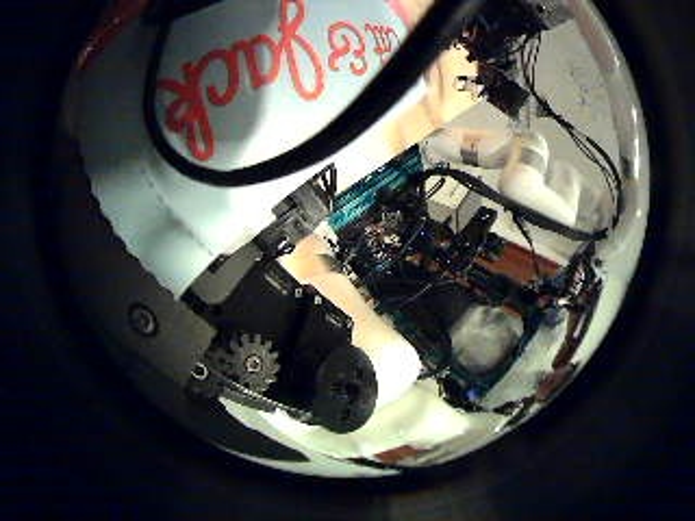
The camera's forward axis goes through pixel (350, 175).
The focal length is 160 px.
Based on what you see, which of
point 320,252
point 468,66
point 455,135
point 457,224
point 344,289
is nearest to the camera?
point 344,289

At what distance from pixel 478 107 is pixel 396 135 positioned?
99.3 centimetres

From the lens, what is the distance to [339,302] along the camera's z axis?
0.509 feet

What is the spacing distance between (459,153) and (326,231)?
370 mm

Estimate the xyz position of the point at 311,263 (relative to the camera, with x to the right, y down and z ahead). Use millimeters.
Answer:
(-54, 124, 212)

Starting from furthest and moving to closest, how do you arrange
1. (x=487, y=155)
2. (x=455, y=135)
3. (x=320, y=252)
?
1. (x=455, y=135)
2. (x=487, y=155)
3. (x=320, y=252)

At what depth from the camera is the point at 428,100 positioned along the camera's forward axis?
0.368 meters

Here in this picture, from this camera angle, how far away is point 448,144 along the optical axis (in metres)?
0.382

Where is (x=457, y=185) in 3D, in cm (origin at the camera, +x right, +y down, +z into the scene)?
(81.9, 7.4, 112.1)

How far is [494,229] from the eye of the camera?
1.107 m

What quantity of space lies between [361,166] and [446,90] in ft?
1.134

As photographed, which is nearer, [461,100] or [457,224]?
[461,100]

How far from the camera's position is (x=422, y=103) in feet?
1.179

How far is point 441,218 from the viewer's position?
3.796 ft

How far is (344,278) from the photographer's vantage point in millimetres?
203

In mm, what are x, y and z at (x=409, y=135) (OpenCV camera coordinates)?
(137, -93, 361)

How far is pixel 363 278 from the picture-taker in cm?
55.7

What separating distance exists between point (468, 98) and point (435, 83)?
206 millimetres

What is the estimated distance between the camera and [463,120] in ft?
3.332

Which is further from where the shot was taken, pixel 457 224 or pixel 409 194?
pixel 457 224

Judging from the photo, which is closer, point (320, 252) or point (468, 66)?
point (320, 252)

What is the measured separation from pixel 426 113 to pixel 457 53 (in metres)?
0.294

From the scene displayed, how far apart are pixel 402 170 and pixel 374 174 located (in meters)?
0.096
